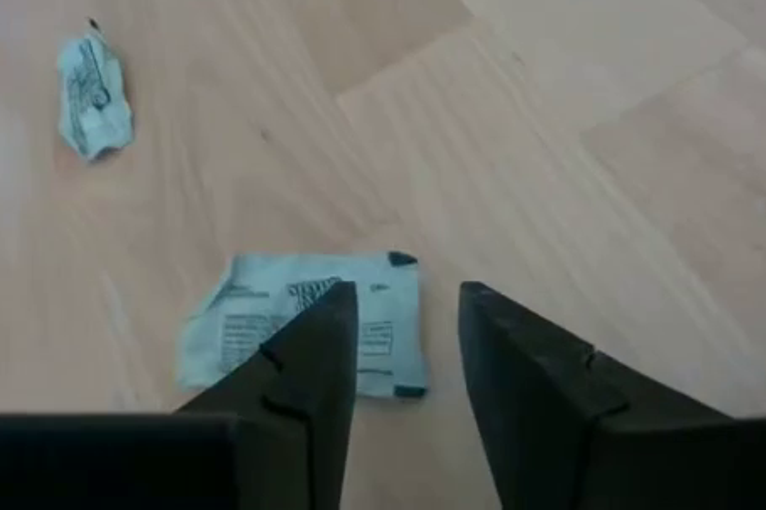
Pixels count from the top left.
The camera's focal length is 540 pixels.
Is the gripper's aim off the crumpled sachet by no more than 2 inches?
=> no
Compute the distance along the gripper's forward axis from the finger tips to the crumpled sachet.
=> ~3.8 inches
